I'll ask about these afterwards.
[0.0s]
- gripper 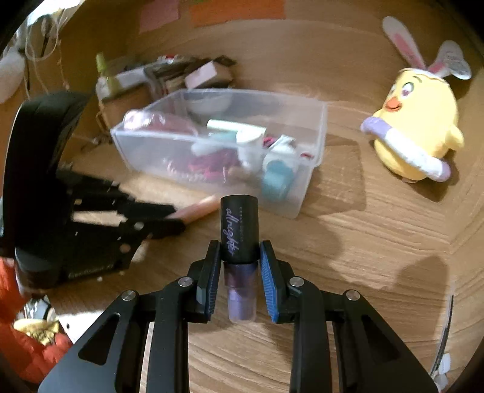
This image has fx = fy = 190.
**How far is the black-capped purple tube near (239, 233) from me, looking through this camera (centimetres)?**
11 centimetres

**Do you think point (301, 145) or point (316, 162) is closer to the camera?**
point (316, 162)

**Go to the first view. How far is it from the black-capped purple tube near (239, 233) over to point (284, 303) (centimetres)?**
5 centimetres

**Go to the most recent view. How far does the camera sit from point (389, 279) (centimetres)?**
12 centimetres

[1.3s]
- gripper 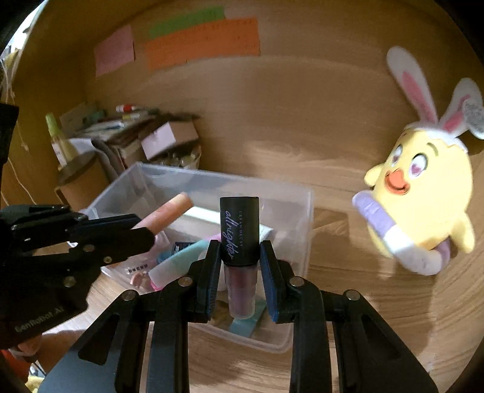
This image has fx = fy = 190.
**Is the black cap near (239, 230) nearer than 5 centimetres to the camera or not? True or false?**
false

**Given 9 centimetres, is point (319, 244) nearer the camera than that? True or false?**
false

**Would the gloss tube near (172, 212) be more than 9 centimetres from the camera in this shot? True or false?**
true

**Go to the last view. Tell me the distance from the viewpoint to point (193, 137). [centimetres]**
30 centimetres

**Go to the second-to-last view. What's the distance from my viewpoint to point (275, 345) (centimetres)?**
10 centimetres

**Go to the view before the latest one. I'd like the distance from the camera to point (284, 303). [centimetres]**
7 centimetres

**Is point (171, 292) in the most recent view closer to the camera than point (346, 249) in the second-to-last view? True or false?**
true

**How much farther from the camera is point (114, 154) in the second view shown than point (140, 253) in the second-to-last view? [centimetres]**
9 centimetres

